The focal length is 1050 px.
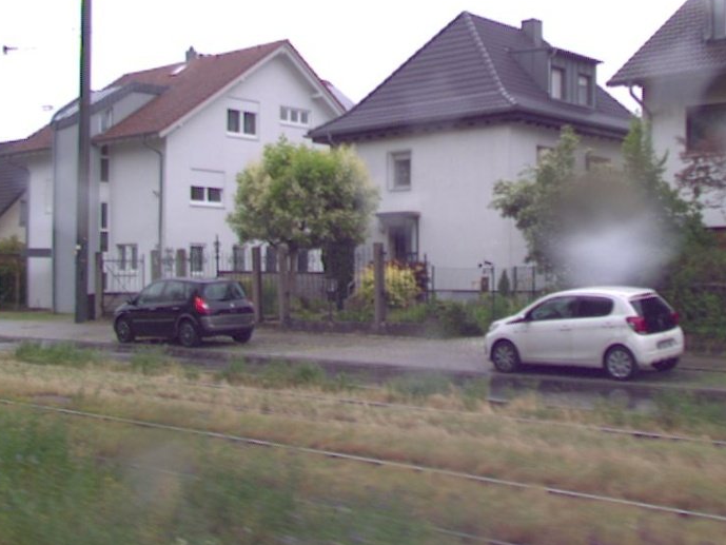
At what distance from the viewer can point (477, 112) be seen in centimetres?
3358

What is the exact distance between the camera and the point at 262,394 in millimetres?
14864

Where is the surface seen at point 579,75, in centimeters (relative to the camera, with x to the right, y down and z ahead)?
(789, -698, 3771)

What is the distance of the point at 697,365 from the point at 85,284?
21998 millimetres

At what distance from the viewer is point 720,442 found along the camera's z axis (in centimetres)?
998

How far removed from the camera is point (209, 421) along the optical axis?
1145 centimetres

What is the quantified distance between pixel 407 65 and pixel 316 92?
346 inches

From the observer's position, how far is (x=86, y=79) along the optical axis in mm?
35493

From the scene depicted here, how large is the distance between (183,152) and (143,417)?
30.8m

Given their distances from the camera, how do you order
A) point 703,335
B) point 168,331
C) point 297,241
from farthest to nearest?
point 297,241
point 168,331
point 703,335

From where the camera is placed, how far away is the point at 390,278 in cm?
2889

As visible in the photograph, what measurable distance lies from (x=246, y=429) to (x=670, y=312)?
9377mm

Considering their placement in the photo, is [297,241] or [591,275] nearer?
[591,275]

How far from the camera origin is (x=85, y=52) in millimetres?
35524

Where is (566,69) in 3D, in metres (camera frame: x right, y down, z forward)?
(7.34, -7.10, 37.30)

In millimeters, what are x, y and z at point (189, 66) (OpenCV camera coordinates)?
(-8029, -9295, 49307)

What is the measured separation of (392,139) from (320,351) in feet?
46.9

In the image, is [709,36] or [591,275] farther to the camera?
[709,36]

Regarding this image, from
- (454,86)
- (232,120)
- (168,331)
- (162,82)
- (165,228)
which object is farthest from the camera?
(162,82)

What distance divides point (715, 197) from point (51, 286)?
31.2m

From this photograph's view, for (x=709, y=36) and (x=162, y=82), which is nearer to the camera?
(x=709, y=36)

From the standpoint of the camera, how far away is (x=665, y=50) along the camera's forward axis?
27.2 meters

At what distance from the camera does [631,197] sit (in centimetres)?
2171
